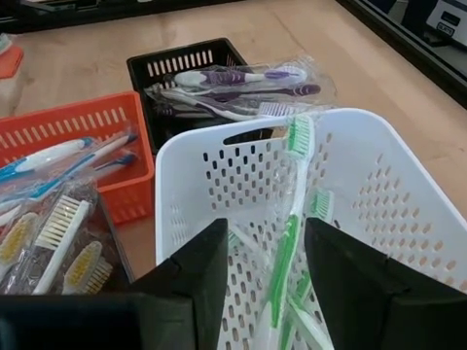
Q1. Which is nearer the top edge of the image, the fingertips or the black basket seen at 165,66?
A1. The black basket seen at 165,66.

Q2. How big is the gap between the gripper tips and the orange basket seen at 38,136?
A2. Roughly 25.9 centimetres.

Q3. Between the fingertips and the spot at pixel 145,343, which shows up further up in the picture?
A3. The fingertips.

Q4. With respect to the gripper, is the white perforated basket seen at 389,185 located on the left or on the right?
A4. Right.

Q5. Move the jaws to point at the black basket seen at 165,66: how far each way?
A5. Left by 8.6 centimetres / up by 4.8 centimetres.

